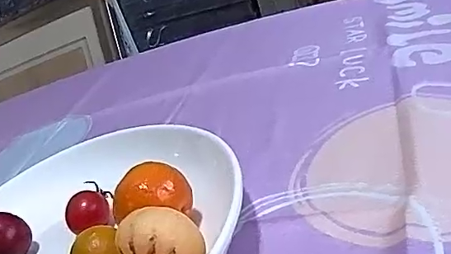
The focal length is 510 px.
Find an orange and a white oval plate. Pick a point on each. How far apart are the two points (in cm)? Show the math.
Orange: at (151, 183), depth: about 28.0 cm
White oval plate: at (40, 190), depth: about 39.6 cm
Difference across the image: about 11.4 cm
Depth difference = 39.6 - 28.0 = 11.6 cm
Straight-line distance = sqrt(difference across the image^2 + depth difference^2) = sqrt(11.4^2 + 11.6^2) = 16.3 cm
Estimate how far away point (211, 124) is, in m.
0.445
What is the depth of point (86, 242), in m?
0.267
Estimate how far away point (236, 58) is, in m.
0.571
